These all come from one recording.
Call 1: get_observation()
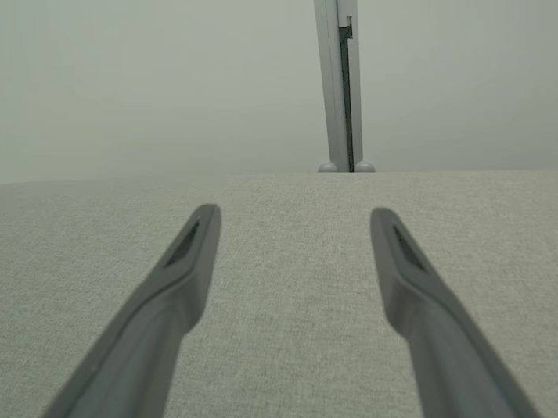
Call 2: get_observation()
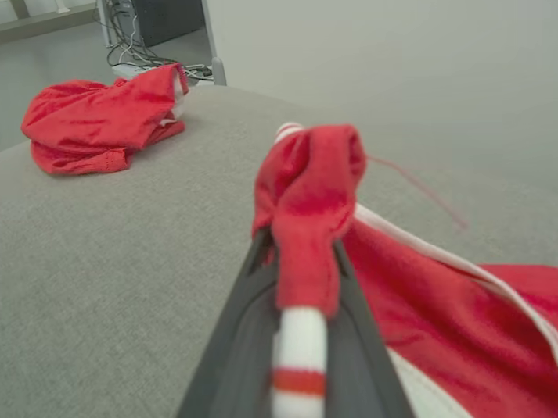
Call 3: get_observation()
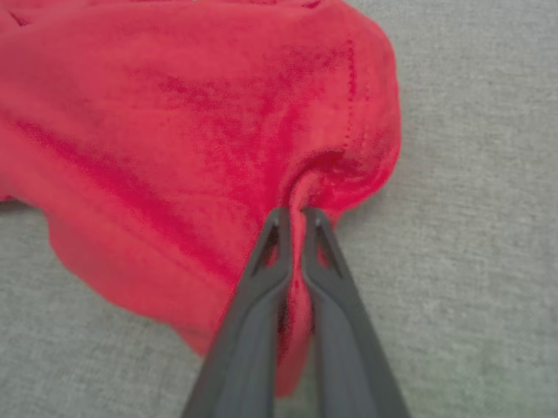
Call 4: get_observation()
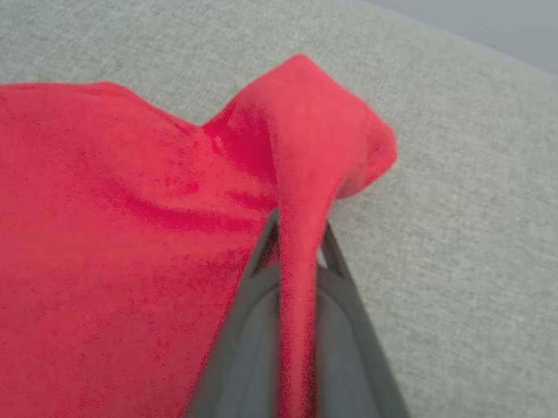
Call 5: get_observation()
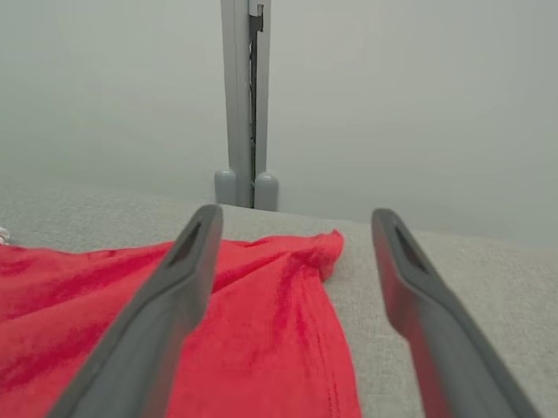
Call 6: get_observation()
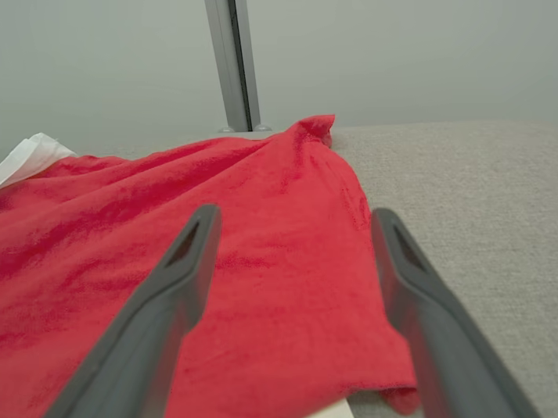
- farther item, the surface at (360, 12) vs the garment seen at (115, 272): the surface at (360, 12)
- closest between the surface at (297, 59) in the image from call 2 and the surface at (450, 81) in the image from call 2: the surface at (450, 81) in the image from call 2
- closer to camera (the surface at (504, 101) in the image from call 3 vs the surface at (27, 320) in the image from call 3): the surface at (27, 320) in the image from call 3
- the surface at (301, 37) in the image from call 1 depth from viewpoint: 632 millimetres
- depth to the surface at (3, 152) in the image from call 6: 461 millimetres
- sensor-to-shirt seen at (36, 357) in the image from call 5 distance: 208 millimetres
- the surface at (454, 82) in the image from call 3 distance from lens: 143 millimetres
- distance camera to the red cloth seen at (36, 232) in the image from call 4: 121 millimetres
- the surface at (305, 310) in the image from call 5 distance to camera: 240 millimetres
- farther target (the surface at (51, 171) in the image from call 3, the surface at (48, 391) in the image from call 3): the surface at (51, 171) in the image from call 3
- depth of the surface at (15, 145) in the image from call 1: 949 millimetres
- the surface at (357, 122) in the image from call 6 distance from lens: 703 millimetres
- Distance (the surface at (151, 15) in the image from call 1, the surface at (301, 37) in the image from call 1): 278 millimetres
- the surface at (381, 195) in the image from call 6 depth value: 294 millimetres
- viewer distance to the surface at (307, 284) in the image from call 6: 224 millimetres
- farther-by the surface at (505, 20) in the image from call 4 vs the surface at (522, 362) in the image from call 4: 303 millimetres
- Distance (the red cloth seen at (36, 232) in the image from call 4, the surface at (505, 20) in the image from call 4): 520 millimetres
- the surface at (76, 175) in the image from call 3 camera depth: 129 millimetres
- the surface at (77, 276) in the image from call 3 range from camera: 117 millimetres
